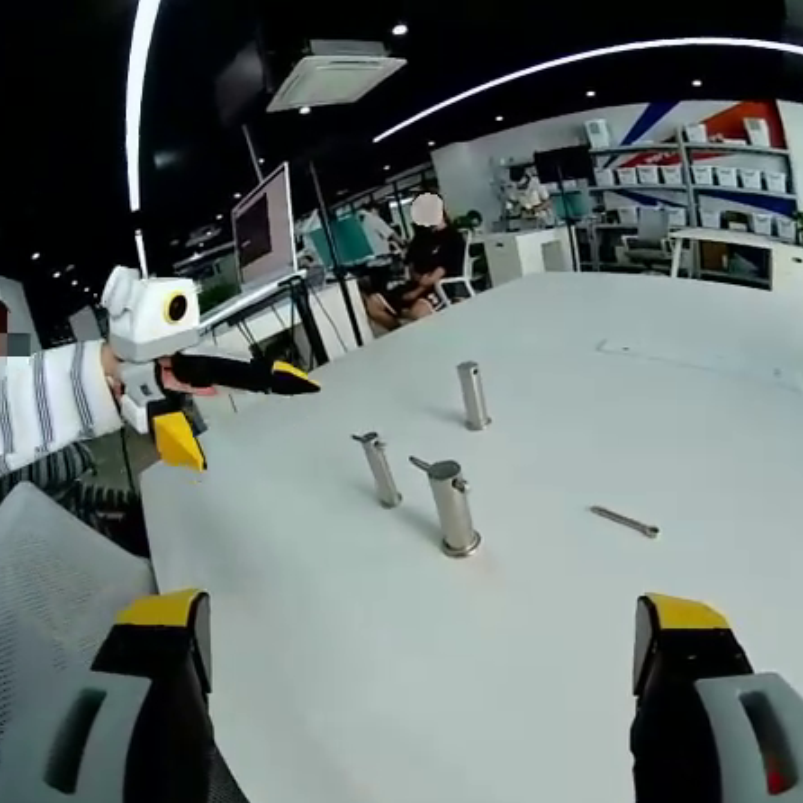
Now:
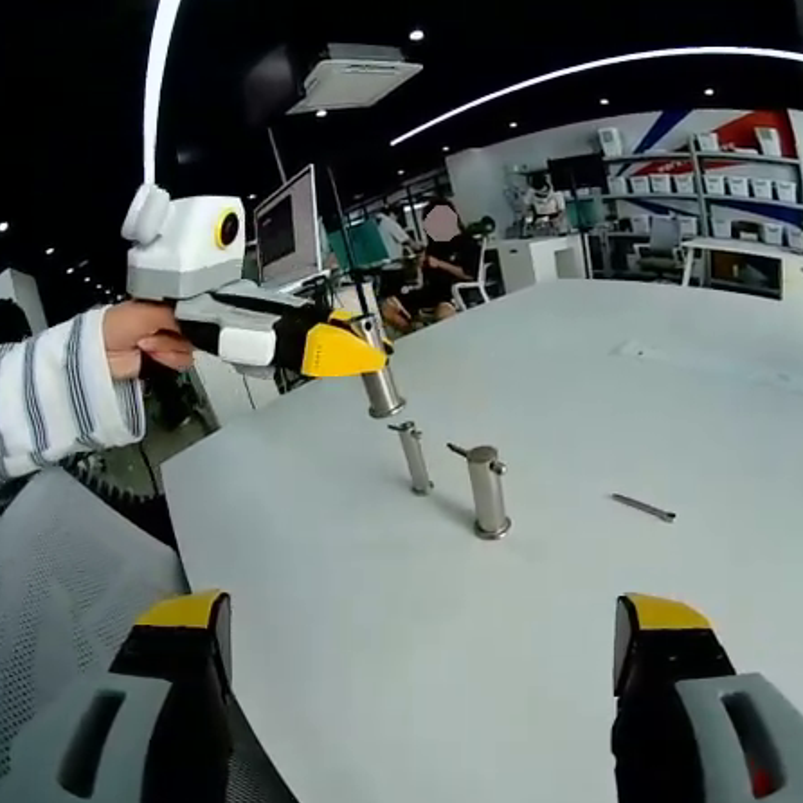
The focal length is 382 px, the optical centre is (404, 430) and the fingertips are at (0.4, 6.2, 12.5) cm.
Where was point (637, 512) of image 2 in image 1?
[617, 526]
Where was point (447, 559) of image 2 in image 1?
[416, 576]
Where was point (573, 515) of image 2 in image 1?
[549, 530]
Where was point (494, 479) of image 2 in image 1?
[458, 496]
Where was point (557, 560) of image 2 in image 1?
[529, 580]
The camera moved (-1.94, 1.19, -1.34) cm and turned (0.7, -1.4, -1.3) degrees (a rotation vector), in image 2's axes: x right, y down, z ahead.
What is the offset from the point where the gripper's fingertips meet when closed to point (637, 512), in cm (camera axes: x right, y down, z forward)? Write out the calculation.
Same point in image 1: (617, 526)
Lens distortion: significant, but it mostly cancels in the depth
With the camera's turn undone = (617, 526) rotated by (-0.7, 1.4, 1.3) degrees = (628, 537)
Disparity in y = 537 - 512 = 25 px
Pixels from centre = 537 - 430 = 107 px
Depth = (focal length · move down - pixels from centre · move ahead) / disparity = (382 · 1.19 - 107 · (-1.34)) / 25 = (454.58 - (-143.38)) / 25 = 597.96 / 25 = 23.9 cm
Right of the camera ≈ 17.1 cm
Down from the camera ≈ 6.0 cm
From the fingertips = (right, down, depth) - fingertips = (17.1, 6.0, 23.9) - (0.4, 6.2, 12.5) = (16.7, -0.2, 11.4) cm
Would closing now pinch that exact spot? no
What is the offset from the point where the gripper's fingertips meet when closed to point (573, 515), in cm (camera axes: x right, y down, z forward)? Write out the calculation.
Same point in image 1: (549, 530)
Lens distortion: significant, but it mostly cancels in the depth
With the camera's turn undone = (549, 530) rotated by (-0.7, 1.4, 1.3) degrees = (558, 539)
Disparity in y = 539 - 515 = 24 px
Pixels from centre = 539 - 430 = 109 px
Depth = (focal length · move down - pixels from centre · move ahead) / disparity = (382 · 1.19 - 109 · (-1.34)) / 24 = (454.58 - (-146.06)) / 24 = 600.64 / 24 = 25.0 cm
Right of the camera ≈ 12.1 cm
Down from the camera ≈ 6.1 cm
From the fingertips = (right, down, depth) - fingertips = (12.1, 6.1, 25.0) - (0.4, 6.2, 12.5) = (11.7, -0.1, 12.5) cm
Would closing now pinch that exact spot? no
